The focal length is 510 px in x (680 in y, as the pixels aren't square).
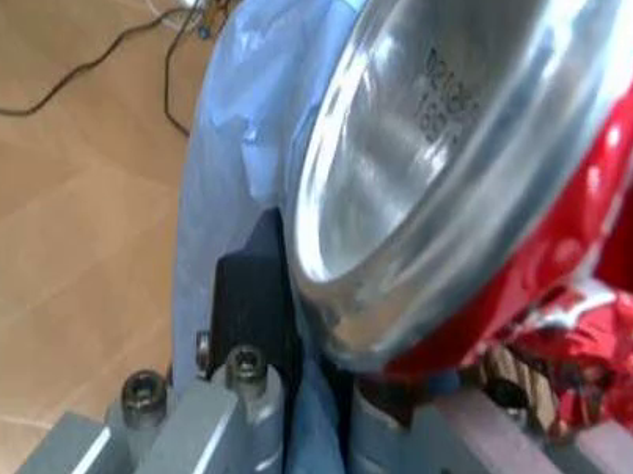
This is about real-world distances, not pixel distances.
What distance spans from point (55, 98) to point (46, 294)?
33.8cm

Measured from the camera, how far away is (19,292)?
0.785 m

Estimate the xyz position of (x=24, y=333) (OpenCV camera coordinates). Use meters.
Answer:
(-0.472, 0.118, 0.762)

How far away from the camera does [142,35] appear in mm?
1132

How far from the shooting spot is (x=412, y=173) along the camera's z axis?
87 millimetres

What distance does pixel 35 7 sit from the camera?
1041mm

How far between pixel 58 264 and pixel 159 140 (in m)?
0.295

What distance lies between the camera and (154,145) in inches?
40.07

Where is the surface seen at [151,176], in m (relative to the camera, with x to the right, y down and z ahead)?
(-0.331, -0.090, 0.983)

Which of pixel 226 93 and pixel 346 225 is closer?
pixel 346 225

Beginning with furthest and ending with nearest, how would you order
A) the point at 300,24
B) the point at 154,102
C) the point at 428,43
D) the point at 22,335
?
1. the point at 154,102
2. the point at 22,335
3. the point at 300,24
4. the point at 428,43

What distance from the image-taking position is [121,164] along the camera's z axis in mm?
966

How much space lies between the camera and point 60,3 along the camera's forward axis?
107.2 cm

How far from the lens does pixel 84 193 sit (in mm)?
907

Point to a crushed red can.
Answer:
(504, 129)

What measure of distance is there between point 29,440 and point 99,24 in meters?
0.710

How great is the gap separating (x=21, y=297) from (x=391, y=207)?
0.862 m

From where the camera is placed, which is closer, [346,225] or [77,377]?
[346,225]
